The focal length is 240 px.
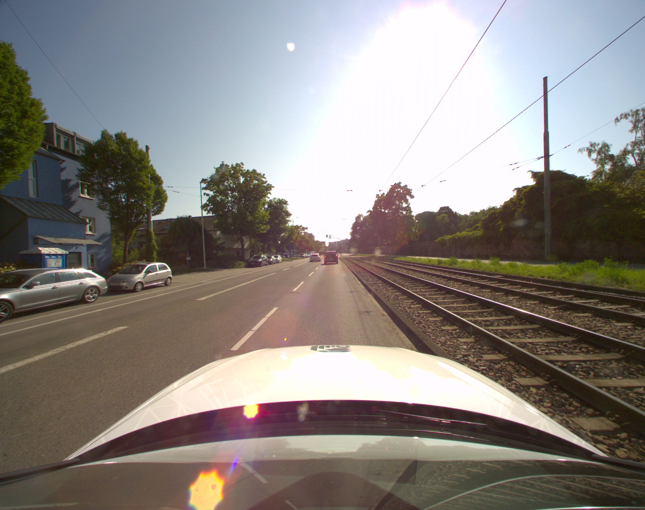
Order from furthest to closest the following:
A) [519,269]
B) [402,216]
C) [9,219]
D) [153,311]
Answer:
[402,216]
[9,219]
[519,269]
[153,311]

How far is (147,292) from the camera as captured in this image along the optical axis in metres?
12.4

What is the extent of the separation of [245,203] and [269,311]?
113 ft

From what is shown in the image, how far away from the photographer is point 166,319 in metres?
5.79

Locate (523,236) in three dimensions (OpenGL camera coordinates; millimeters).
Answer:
(14658, 1216, -17997)

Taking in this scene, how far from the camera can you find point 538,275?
9.46 metres

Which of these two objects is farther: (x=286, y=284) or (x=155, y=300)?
(x=286, y=284)

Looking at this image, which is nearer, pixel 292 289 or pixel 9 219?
pixel 292 289

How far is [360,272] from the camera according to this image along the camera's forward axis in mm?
16269

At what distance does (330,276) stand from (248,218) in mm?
22548

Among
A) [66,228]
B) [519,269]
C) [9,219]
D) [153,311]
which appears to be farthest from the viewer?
[66,228]

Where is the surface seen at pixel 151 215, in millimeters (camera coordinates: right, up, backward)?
(-15032, 3224, -20664)

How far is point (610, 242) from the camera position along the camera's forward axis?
41.6 ft

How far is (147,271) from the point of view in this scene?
1516cm

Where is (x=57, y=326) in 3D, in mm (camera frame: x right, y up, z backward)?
(-6576, -1747, -5883)

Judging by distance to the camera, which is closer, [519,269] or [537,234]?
[519,269]

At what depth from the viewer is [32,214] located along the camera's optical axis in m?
12.9

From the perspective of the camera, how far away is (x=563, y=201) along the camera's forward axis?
14948mm

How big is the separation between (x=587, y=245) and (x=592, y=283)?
381 inches

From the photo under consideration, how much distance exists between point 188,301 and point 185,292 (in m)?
3.08

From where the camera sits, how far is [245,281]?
13.2 metres

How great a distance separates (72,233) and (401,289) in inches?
763

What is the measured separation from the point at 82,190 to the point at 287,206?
98.1 feet
